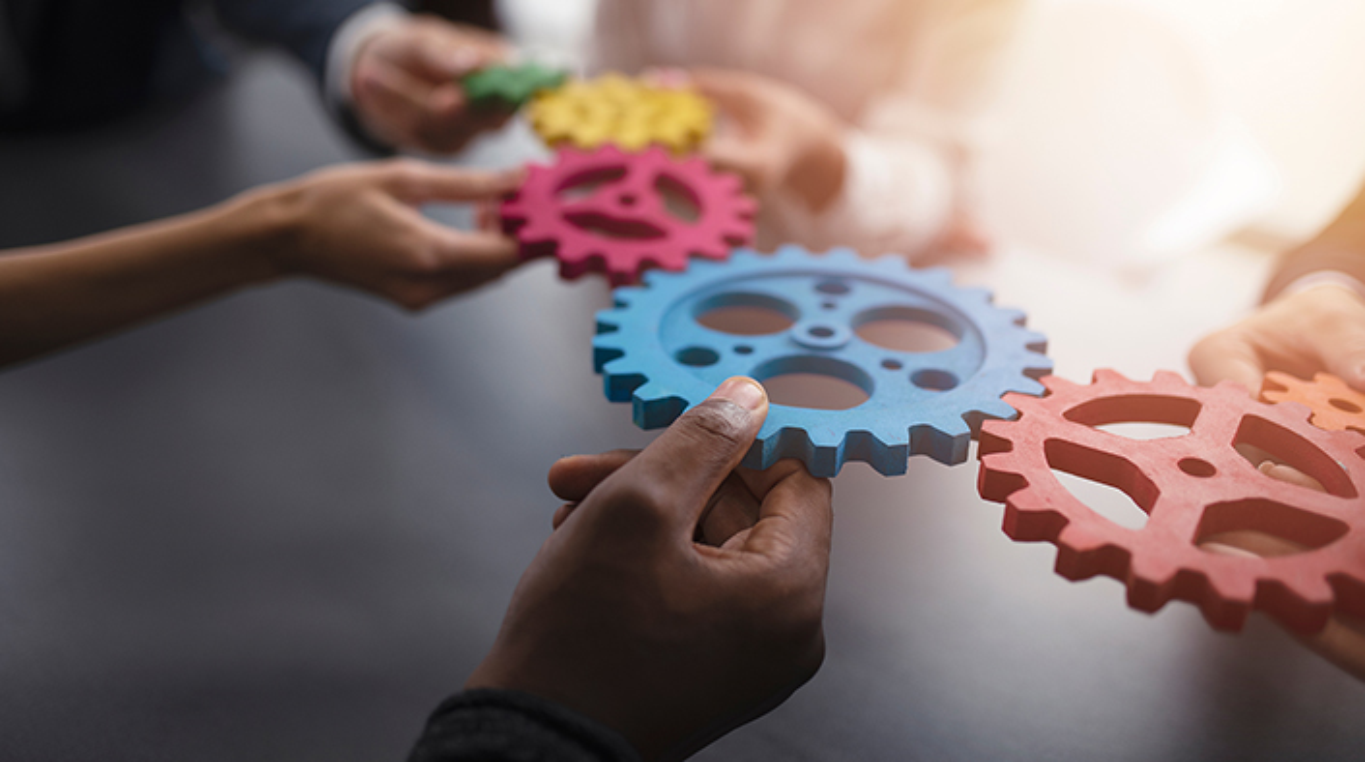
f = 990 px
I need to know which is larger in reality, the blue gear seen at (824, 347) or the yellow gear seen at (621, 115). the blue gear
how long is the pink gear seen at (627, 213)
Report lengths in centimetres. 13 centimeters
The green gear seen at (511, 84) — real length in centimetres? 7 centimeters
